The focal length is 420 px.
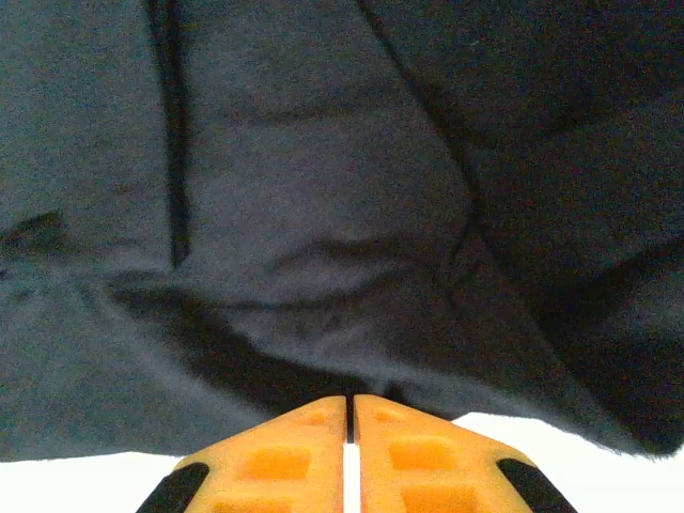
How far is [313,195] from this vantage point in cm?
14.3

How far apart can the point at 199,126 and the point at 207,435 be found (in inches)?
5.10

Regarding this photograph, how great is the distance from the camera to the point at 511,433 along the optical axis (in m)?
0.135

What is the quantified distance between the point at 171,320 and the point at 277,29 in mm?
117

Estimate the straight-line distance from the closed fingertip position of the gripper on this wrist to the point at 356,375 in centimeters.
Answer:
5.5

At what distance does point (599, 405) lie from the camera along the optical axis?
0.348 feet

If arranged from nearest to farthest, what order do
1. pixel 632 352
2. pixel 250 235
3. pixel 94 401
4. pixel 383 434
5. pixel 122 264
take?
pixel 383 434 < pixel 632 352 < pixel 250 235 < pixel 122 264 < pixel 94 401

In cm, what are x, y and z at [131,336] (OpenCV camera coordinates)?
(-9.2, 3.4, 17.9)

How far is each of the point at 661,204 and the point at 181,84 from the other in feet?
0.513

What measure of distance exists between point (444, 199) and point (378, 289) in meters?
0.036

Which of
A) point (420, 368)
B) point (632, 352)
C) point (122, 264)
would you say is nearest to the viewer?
point (632, 352)

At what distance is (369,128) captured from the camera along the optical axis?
131mm

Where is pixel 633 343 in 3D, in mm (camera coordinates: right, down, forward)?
(76, 23, 109)

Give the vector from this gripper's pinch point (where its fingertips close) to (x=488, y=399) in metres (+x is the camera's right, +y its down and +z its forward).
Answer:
(0.042, 0.007, 0.031)

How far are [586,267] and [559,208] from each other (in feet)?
0.058

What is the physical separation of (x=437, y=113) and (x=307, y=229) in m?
0.057

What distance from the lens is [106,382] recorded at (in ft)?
0.671

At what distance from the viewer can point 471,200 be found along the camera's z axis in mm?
126

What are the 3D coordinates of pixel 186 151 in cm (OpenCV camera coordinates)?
(-6.0, -4.0, 15.8)

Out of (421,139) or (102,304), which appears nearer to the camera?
(421,139)

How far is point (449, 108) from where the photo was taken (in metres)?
0.121

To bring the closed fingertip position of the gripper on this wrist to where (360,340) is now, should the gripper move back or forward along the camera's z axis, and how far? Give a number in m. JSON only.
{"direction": "forward", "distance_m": 0.048}

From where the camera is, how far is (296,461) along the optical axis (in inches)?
2.81

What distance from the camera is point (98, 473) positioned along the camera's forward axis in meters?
0.225

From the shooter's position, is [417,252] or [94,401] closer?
[417,252]

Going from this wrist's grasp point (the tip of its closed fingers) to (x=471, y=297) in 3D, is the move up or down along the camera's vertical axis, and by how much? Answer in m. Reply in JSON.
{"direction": "up", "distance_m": 0.023}

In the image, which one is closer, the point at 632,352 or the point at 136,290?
the point at 632,352
